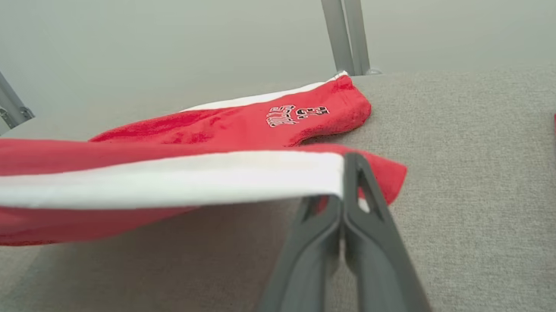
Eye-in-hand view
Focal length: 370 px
Question: What is the true 3D distance from the garment at x=269, y=118 to the point at x=127, y=71? Measure in cm. Roughly is fine. Just the number.
Answer: 74

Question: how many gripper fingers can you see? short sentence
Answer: Two gripper fingers are visible.

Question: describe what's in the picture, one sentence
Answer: A dark grey gripper is pinching a red cloth item with white trim above a grey surface, with grey posts and a pale wall behind.

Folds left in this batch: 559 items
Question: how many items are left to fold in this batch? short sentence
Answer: There are 559 items left to fold.

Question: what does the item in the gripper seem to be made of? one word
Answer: Fabric

